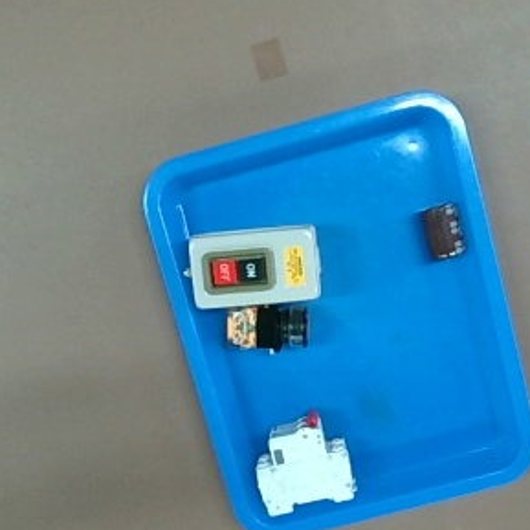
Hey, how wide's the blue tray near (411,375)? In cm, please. about 26.2 cm
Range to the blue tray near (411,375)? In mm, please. about 614 mm
